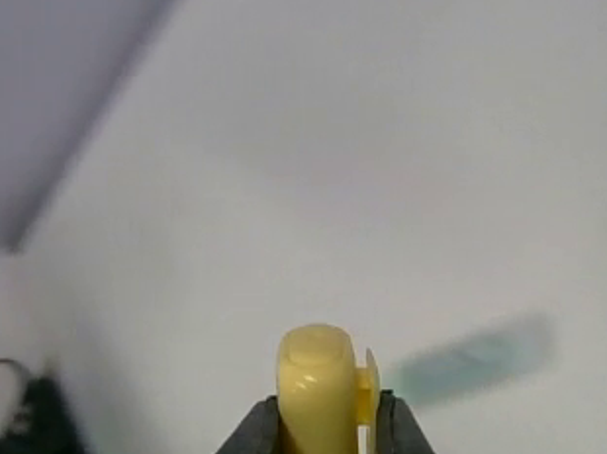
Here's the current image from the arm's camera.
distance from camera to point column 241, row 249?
52.0 cm
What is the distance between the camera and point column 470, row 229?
39.8 cm
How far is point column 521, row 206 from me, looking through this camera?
38.2 cm
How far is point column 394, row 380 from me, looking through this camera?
39.0 cm
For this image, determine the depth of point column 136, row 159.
66.7 cm
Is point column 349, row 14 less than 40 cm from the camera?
no
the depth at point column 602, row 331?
32.5 cm
